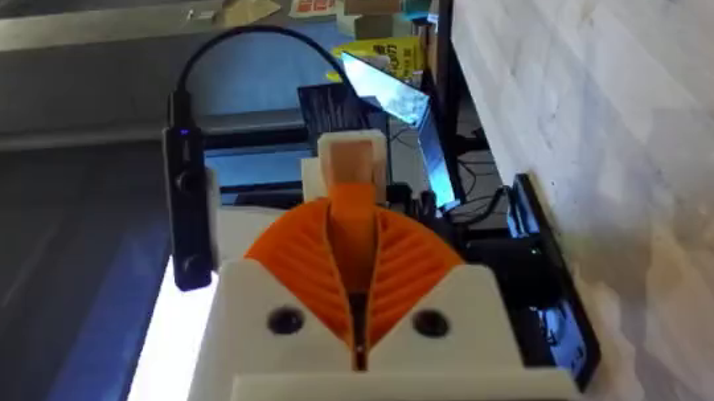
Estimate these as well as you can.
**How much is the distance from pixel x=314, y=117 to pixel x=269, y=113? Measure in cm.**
~57.0 centimeters

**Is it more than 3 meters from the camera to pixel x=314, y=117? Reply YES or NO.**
NO

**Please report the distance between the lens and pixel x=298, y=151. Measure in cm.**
~214.2 centimeters

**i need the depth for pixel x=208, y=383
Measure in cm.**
~10.1 centimeters

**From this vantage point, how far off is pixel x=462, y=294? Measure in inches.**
~4.9 inches

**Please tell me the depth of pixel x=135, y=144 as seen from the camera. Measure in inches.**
~90.8 inches

